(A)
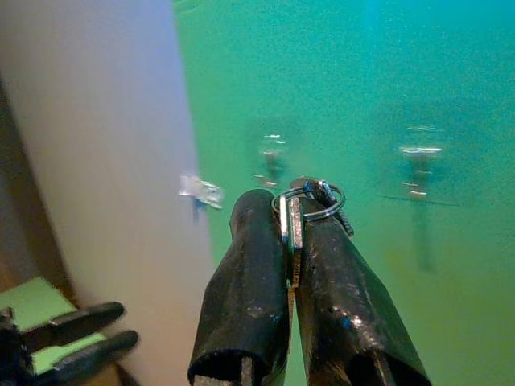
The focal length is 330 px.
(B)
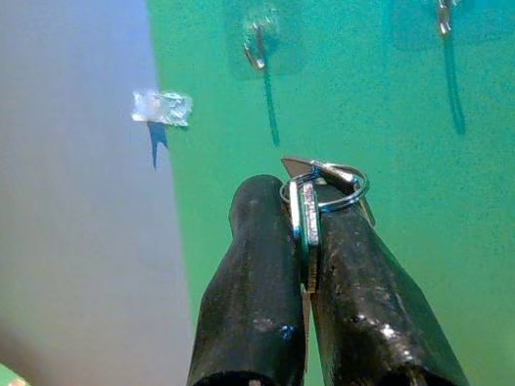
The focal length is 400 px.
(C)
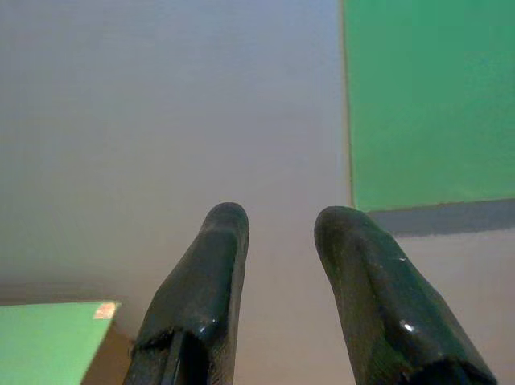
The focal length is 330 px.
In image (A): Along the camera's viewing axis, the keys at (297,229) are 7.6 cm out.
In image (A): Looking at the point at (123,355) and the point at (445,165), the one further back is the point at (123,355).
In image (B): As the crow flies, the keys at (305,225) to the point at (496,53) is 16.0 cm.
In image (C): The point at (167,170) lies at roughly 38.0 cm from the camera.
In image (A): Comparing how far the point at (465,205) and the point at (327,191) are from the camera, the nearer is the point at (327,191).
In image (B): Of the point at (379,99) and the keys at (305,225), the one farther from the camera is the point at (379,99).
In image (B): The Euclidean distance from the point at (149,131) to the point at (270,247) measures 29.2 cm.
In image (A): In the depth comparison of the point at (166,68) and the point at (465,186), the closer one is the point at (465,186).
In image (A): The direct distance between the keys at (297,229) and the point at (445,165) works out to 15.9 cm.
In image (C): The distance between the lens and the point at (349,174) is 35.9 cm.
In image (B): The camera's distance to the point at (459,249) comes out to 21.5 cm.
